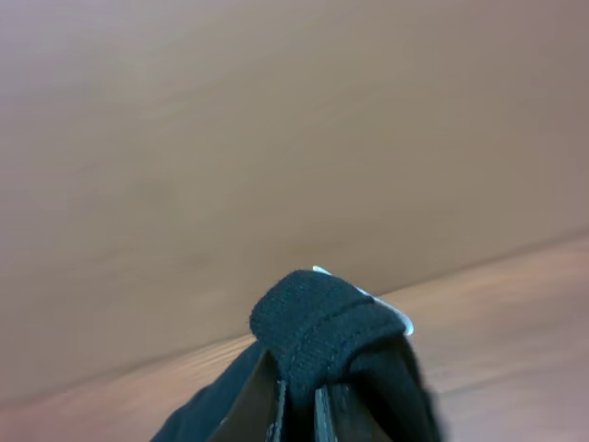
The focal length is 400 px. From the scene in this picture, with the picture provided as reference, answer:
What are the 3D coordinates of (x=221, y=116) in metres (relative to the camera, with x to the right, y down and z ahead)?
(-0.077, -0.111, 0.423)

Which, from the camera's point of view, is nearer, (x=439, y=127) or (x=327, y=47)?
(x=327, y=47)

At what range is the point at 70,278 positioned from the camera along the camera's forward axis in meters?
0.507

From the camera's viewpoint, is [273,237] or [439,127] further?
[273,237]

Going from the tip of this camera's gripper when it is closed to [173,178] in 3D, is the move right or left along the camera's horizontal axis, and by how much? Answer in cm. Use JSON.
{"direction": "left", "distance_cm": 13.8}

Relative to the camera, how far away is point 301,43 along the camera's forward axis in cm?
39.5

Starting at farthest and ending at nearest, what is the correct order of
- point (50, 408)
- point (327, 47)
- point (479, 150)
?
point (50, 408) > point (479, 150) > point (327, 47)

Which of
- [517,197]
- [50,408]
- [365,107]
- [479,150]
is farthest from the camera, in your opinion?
[50,408]

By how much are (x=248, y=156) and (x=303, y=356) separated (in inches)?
15.51

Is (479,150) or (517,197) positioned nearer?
(479,150)

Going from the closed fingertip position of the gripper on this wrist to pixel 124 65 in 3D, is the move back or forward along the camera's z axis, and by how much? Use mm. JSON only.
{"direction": "forward", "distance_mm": 284}

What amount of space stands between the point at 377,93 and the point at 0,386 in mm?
684

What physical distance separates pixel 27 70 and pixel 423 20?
0.385 m

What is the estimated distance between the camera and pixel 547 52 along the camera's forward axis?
44.2cm

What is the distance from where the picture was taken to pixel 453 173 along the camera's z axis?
517 mm

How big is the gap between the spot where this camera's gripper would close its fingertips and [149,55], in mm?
369

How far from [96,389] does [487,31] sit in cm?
71.9

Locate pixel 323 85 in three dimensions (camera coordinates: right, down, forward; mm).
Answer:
(31, -145, 423)

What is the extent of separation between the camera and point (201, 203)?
0.479 meters

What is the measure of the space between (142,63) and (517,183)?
490 millimetres

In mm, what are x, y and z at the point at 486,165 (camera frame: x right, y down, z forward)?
(252, -73, 516)

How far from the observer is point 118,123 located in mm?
408

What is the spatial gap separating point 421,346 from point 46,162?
0.507 metres

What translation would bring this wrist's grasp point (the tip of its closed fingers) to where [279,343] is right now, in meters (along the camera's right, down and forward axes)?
(-0.004, -0.009, -0.012)

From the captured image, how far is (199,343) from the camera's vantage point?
624mm

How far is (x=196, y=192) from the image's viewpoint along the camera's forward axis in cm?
47.0

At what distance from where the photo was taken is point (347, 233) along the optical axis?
1.789ft
